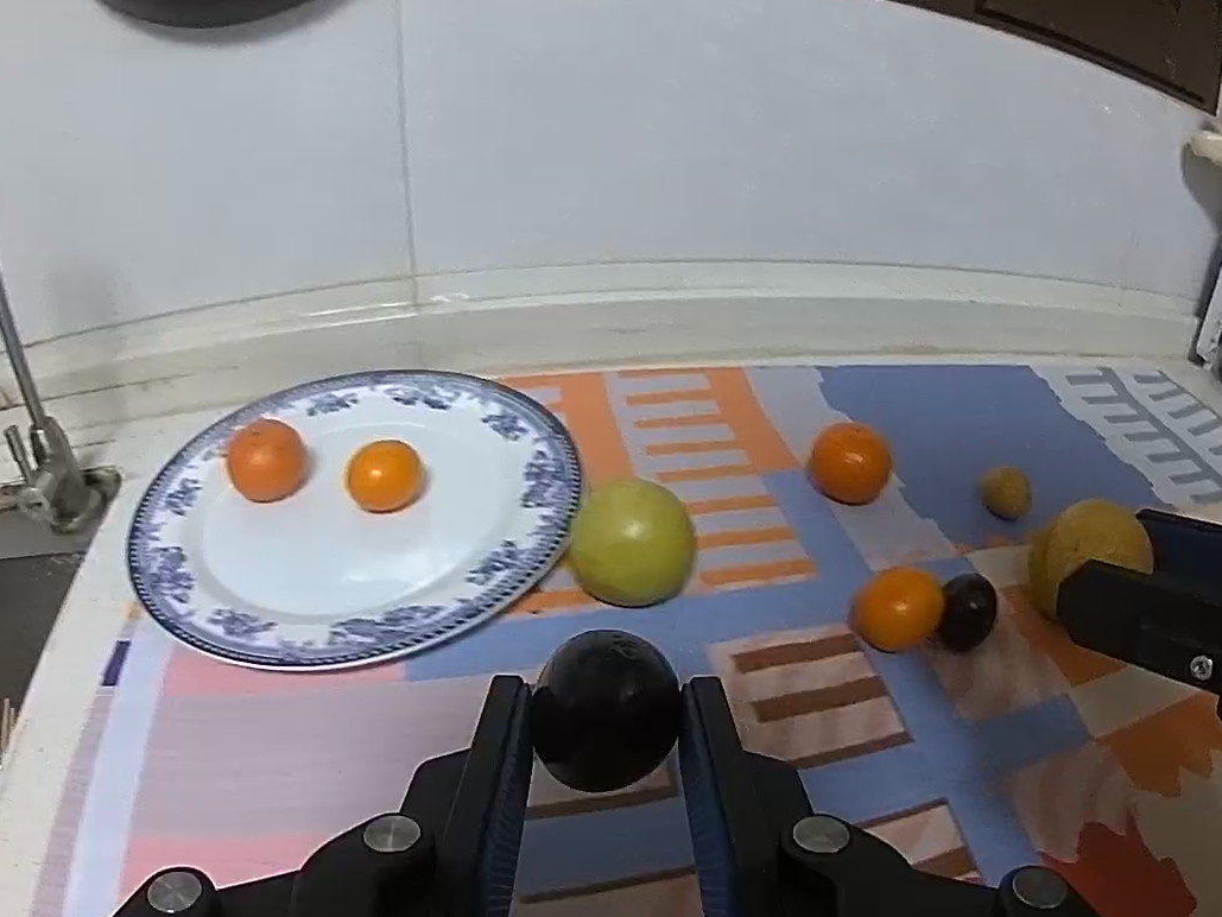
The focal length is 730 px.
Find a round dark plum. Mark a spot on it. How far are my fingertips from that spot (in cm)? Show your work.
Where the fingertips would meet: pixel (602, 702), depth ≈ 13.1 cm
Round dark plum: pixel (608, 710), depth ≈ 11.0 cm
Forward = object depth - fingertip depth = 11.0 - 13.1 = -2.1 cm
Right of the fingertips ≈ 0.1 cm
Down from the fingertips ≈ -0.4 cm
Straight-line distance = √(forward² + right² + down²) = √((-2.1)² + 0.1² + (-0.4)²) = 2.1 cm
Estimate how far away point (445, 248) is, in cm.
40.4
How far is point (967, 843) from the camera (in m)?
0.198
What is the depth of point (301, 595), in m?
0.281
